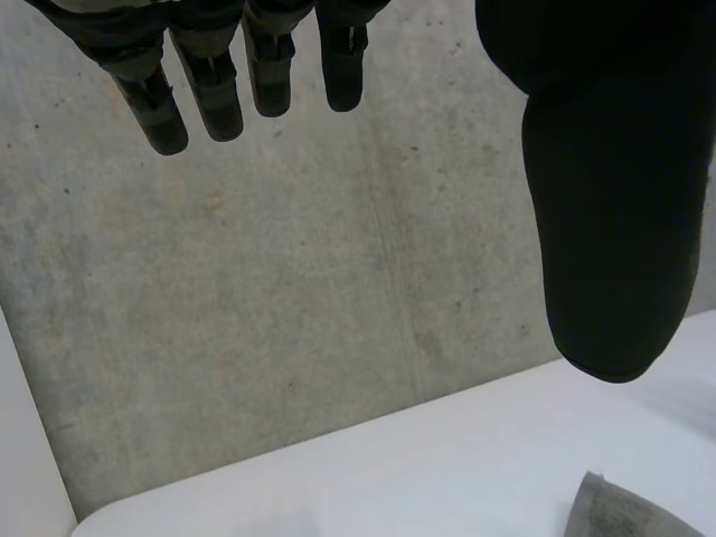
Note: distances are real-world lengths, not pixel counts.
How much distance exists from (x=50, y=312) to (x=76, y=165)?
0.214 meters

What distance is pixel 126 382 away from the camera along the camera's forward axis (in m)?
0.653

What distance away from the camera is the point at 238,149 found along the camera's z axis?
25.73 inches

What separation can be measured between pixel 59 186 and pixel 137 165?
0.107 metres

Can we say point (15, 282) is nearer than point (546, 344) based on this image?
Yes

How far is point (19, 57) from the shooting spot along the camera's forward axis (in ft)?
1.929

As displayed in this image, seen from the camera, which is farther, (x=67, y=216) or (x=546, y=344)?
(x=546, y=344)

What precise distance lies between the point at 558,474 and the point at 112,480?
0.633 meters

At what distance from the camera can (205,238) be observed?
2.151ft

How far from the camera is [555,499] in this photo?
463mm

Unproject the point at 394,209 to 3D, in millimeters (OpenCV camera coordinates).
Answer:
(57, -101, 713)

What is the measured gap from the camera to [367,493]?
0.562 metres

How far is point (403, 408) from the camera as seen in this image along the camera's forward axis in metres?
0.748

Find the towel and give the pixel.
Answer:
(628, 514)

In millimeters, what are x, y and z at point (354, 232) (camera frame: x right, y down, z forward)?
(-8, -64, 703)

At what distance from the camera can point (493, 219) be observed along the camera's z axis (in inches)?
29.52

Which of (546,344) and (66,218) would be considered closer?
(66,218)

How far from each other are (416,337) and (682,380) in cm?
39.1
